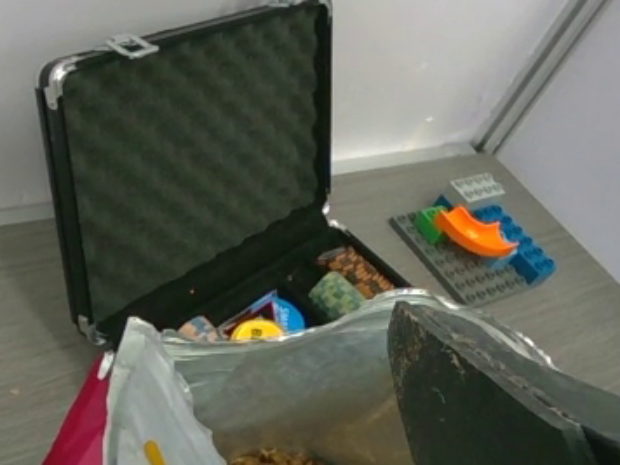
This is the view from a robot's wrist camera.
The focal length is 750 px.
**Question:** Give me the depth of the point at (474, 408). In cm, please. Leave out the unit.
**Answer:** 11.3

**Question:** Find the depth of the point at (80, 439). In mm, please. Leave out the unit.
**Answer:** 343

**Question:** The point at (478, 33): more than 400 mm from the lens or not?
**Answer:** yes

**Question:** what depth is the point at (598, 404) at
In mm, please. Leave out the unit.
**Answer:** 99

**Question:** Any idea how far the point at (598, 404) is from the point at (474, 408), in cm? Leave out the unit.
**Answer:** 1.9

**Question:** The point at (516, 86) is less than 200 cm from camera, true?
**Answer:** yes

